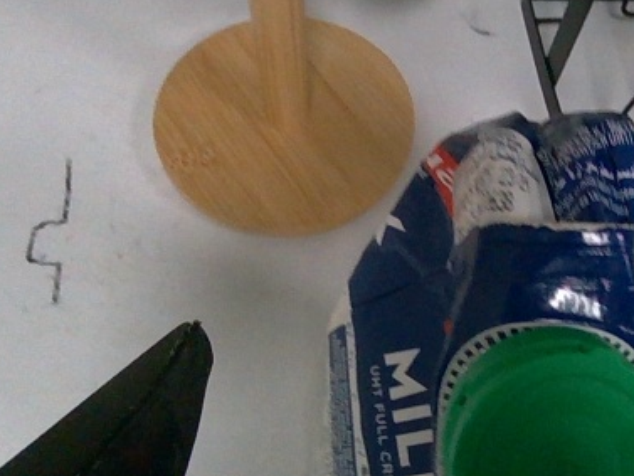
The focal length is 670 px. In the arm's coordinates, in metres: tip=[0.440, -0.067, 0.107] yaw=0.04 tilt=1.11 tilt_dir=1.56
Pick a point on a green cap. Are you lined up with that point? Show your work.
Green cap: at (559, 449)
Where the gripper would land if lowered straight down: (467, 330)
Offset right in the image ≈ 0.008 m
Offset up in the image ≈ -0.019 m
Image right, in the arm's axes = (cos(yaw), sin(yaw)) = (cos(0.04), sin(0.04)) = (0.999, 0.040)
Image up, in the arm's axes = (-sin(yaw), cos(yaw)) = (-0.040, 0.999)
Move = offset right × image right + offset up × image up = 0.008 × (0.999, 0.040) + (-0.019) × (-0.040, 0.999) = (0.009, -0.019) m
Target = tip + move = (0.440, -0.067) + (0.009, -0.019) = (0.449, -0.086) m
Distance to move = √(0.009² + (-0.019)²) = 0.021 m
Lined up (within 0.02 m)? 0.021 ≥ 0.02, so no
